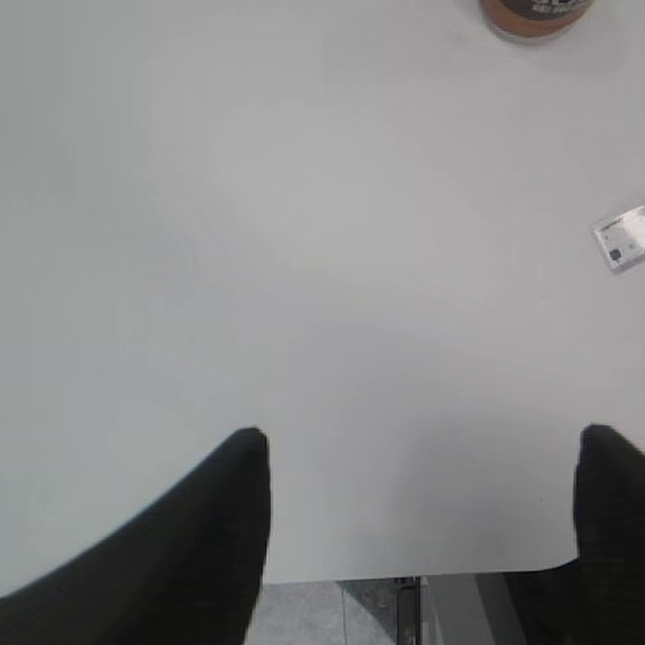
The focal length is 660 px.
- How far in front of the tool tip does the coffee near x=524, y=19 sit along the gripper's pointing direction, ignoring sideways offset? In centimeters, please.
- Around 24.0cm.
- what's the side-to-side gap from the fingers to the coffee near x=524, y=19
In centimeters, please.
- Right: 5.0cm.
